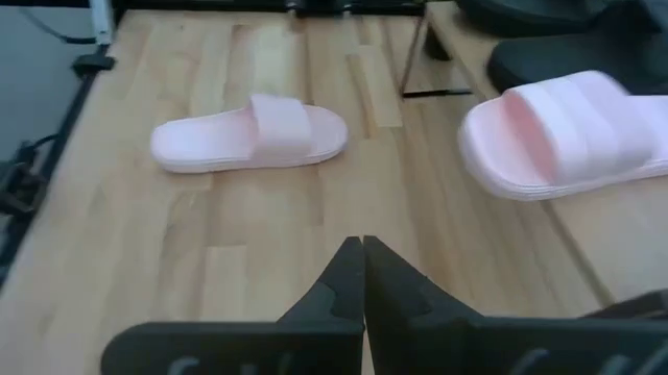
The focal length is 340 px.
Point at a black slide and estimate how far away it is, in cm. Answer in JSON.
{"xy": [622, 48], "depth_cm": 34.9}
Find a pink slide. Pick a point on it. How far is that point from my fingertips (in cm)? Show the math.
Where the fingertips would meet: pixel (363, 247), depth ≈ 10.9 cm
Pink slide: pixel (279, 133), depth ≈ 41.7 cm
Forward = object depth − fingertip depth = 41.7 − 10.9 = 30.8 cm
Right of the fingertips ≈ -7.4 cm
Down from the fingertips ≈ -8.8 cm
Distance = √(forward² + right² + down²) = √(30.8² + (-7.4)² + (-8.8)²) = 32.9 cm
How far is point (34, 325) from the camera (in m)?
0.330
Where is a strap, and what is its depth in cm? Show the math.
Location: (279, 113)
Edge pixels: (257, 127), (309, 123)
Size in the image = √((309 − 257)² + (127 − 123)²) = 52 px
Actual size ≈ 6.7 cm
Depth = focal length × actual size ÷ size in the image = 340 × 6.7 ÷ 52 = 43.8 cm
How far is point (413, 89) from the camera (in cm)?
56.6
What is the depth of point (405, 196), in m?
0.446
